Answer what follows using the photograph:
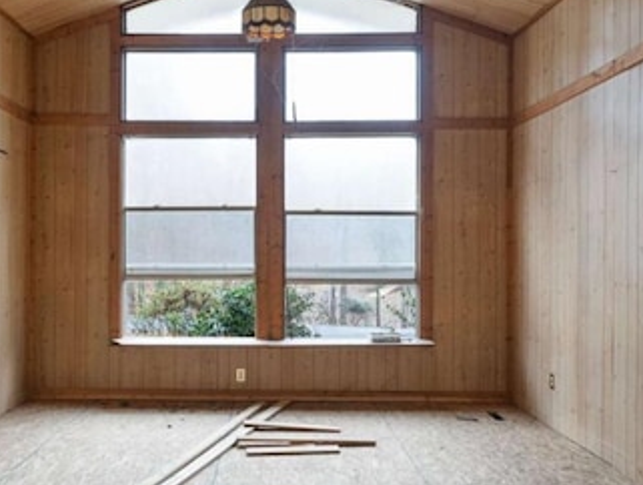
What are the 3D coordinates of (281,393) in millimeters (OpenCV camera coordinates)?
(-372, 1314, 4817)

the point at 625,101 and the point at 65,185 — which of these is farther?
the point at 65,185

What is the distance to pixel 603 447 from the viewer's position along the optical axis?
3653mm

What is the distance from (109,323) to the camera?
4702 millimetres

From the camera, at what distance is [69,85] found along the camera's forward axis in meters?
4.79

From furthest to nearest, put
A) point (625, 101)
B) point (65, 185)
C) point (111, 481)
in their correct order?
point (65, 185), point (625, 101), point (111, 481)

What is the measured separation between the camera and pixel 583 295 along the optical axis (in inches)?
155

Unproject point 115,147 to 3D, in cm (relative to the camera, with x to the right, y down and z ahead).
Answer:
(-182, -82, 480)

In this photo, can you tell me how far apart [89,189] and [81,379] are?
165 cm

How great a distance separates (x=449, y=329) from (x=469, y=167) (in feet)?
4.64

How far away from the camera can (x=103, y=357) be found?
185 inches

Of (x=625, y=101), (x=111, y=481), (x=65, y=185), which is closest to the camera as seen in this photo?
(x=111, y=481)

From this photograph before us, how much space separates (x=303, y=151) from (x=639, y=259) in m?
2.73

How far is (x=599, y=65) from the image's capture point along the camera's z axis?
151 inches

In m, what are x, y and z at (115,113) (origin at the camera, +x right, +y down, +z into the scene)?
(-1.83, -1.12, 4.82)

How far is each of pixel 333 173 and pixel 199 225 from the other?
1282 millimetres

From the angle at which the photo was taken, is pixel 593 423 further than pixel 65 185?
No

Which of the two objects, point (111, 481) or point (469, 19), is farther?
point (469, 19)

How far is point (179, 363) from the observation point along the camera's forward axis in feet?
15.7

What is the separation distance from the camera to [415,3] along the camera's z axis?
506cm

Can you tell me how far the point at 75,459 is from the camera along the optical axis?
330cm

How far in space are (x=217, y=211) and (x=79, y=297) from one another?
55.8 inches

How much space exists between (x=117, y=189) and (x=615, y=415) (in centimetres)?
405
